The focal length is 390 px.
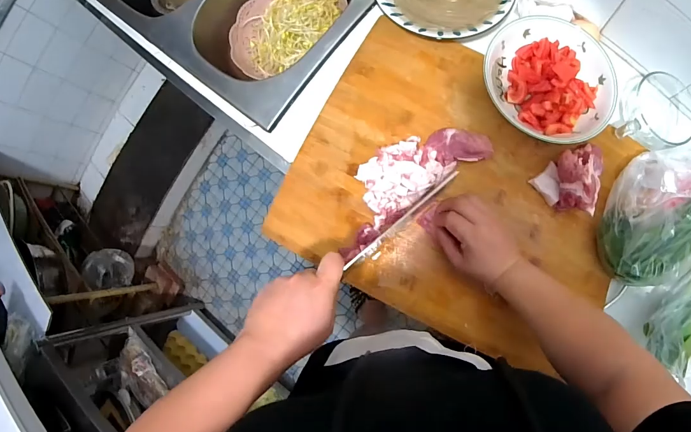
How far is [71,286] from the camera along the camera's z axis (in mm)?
1029

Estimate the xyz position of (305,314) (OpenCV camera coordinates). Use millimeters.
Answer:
(-39, 90, 353)

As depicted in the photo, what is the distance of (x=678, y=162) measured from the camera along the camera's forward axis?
391 mm

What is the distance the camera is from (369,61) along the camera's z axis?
0.527 meters

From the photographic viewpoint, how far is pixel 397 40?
51.9cm

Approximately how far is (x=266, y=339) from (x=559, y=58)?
488 millimetres

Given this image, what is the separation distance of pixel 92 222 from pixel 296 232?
141.8cm

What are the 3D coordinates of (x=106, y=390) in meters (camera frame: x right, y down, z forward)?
(-0.706, 0.473, 0.892)

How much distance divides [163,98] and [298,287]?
1.359 meters

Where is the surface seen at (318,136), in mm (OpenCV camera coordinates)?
(-39, -110, 538)

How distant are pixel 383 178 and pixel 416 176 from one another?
4.1cm

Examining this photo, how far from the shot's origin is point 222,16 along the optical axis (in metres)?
0.670

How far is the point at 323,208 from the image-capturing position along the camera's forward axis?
1.743ft

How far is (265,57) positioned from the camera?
2.424 ft

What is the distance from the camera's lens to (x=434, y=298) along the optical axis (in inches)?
19.42

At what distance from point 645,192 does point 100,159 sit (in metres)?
1.852

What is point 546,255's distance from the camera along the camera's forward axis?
46.4 centimetres

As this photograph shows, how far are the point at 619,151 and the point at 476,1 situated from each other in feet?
0.970
